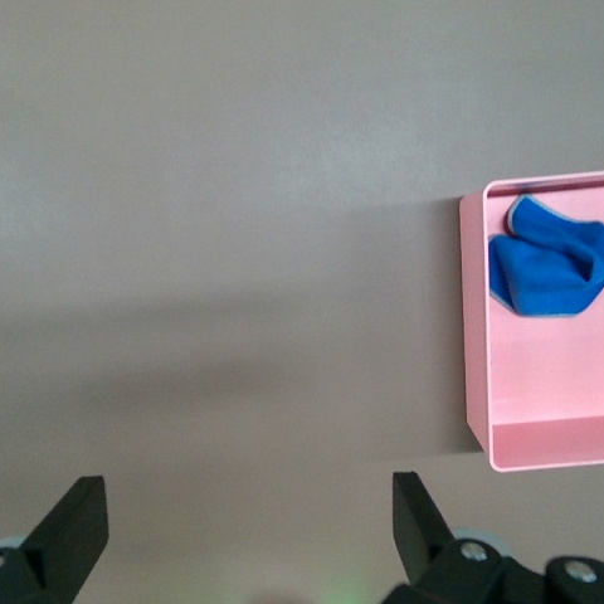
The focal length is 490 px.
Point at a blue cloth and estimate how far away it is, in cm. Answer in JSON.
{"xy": [555, 263], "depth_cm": 54.9}
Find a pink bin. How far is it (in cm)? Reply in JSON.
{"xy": [584, 389], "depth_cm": 63.1}
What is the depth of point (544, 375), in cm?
62.9
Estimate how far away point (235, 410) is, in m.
0.64
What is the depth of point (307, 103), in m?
0.58
